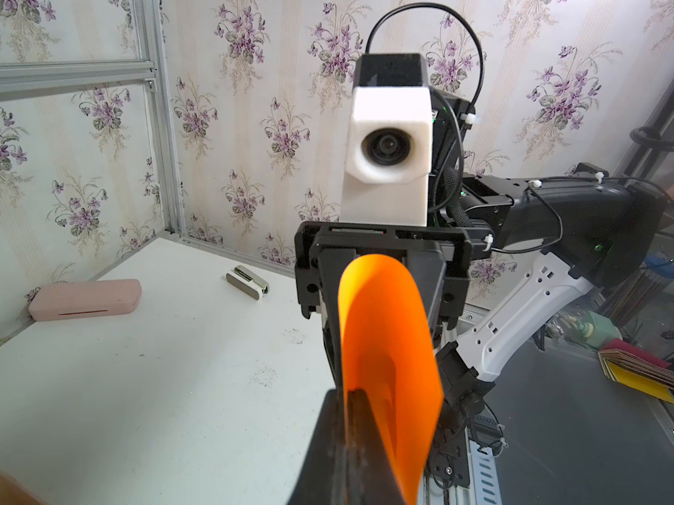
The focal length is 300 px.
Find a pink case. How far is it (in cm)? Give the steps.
Location: (65, 299)
Opposite edges: (83, 282), (86, 316)
Size in the image = √((86 − 83)² + (316 − 282)²) = 34 px
Physical size ≈ 6.7 cm
Depth = focal length × physical size / size in the image = 300 × 6.7 / 34 = 59.1 cm
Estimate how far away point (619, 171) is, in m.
0.600
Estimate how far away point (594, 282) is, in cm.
37.2
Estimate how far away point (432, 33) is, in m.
0.584
